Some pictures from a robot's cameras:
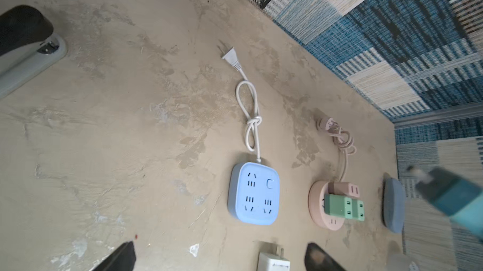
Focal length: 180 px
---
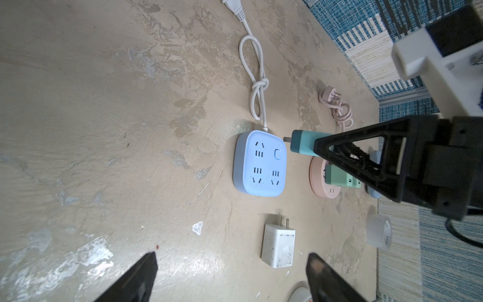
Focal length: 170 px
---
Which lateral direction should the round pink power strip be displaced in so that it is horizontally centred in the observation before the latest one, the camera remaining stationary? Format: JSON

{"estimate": "left"}

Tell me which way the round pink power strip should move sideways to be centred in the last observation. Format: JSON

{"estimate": "left"}

